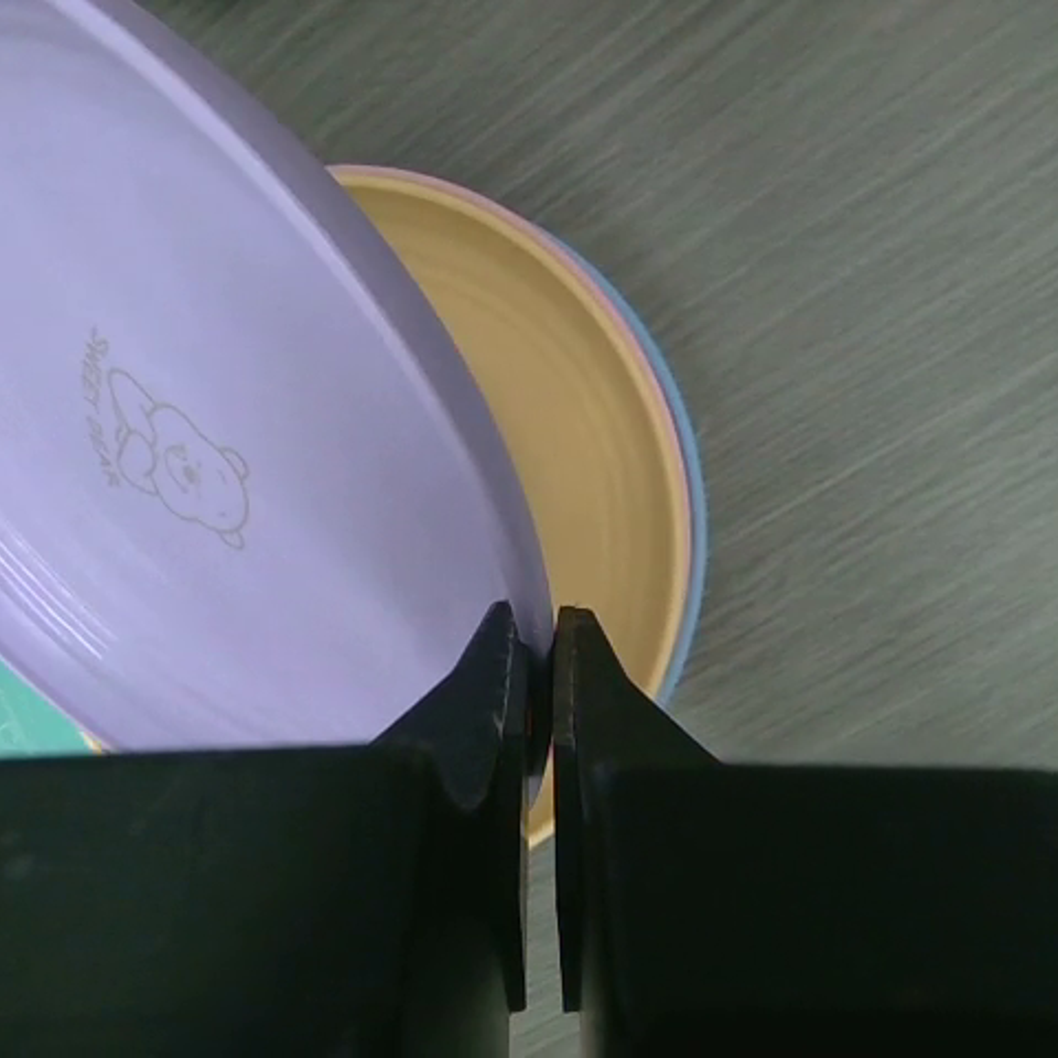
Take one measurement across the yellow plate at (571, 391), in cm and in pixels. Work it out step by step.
Physical span ≈ 12.9 cm
Opposite edges: (447, 184), (677, 628)
Span in the image = √((677 - 447)² + (628 - 184)²) = 500 px
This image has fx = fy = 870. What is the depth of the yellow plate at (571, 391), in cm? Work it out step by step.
Depth = focal length · physical span / span in the image = 870 · 12.9 / 500 = 22.4 cm
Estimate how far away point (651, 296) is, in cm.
26.5
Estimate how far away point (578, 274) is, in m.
0.216
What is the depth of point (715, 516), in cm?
26.4
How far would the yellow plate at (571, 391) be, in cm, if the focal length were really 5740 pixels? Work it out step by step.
Depth = focal length · physical span / span in the image = 5740 · 12.9 / 500 = 148.1 cm
